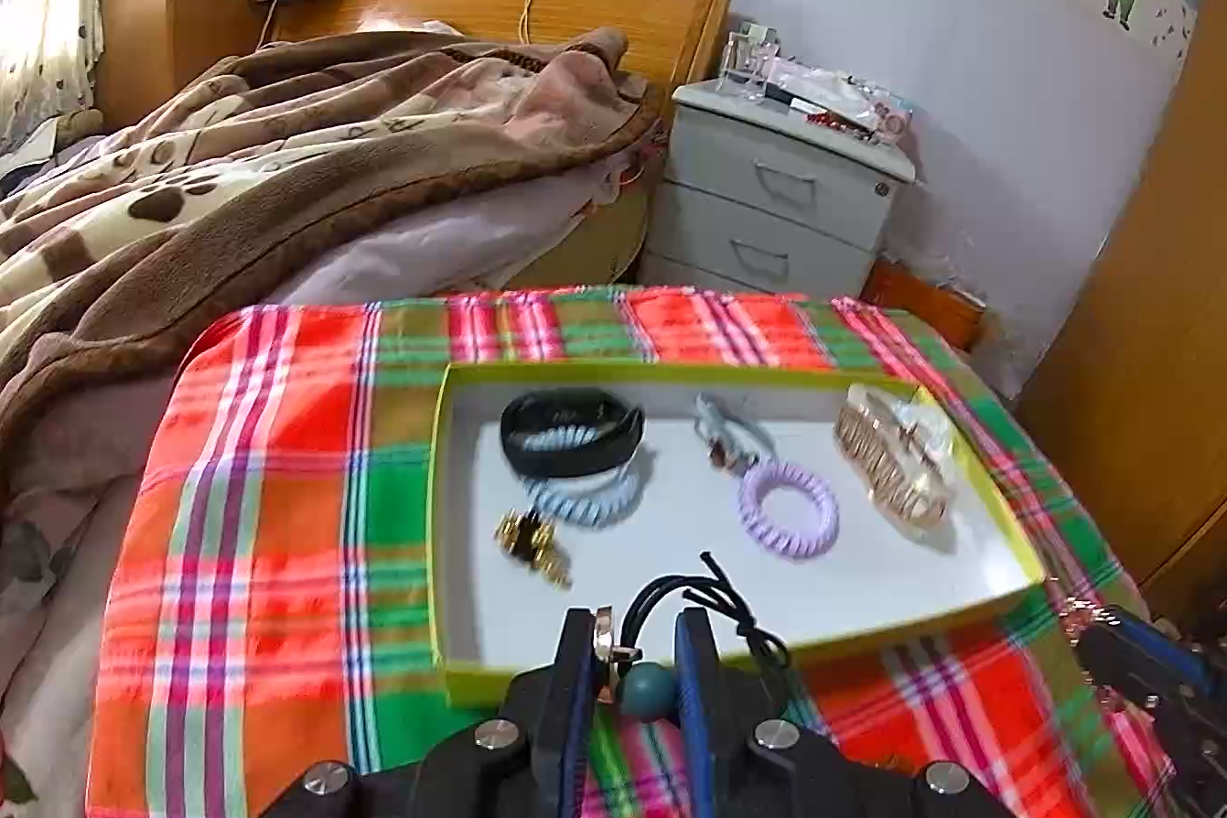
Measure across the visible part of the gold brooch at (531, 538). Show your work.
Real span ~ 2.9 cm
Edges: (501, 519), (564, 559)
Apparent span = sqrt((564 - 501)**2 + (559 - 519)**2) = 75 px
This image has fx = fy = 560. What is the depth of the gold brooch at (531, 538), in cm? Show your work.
Depth = focal length * real span / apparent span = 560 * 2.9 / 75 = 21.7 cm
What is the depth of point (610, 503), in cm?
24.0
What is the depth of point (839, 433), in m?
0.303
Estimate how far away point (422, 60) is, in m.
0.783
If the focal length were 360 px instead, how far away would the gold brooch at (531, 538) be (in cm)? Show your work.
Depth = focal length * real span / apparent span = 360 * 2.9 / 75 = 13.9 cm
